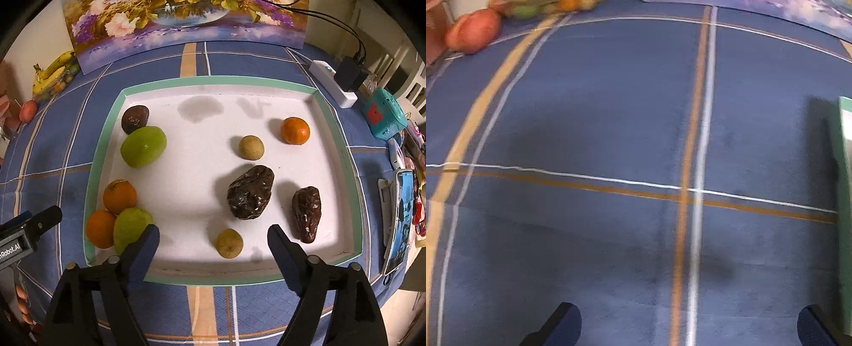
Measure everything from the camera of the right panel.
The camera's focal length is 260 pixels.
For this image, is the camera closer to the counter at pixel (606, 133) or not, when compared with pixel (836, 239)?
no
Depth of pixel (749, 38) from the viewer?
It's about 250 millimetres away.
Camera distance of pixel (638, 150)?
It's about 188 millimetres away.
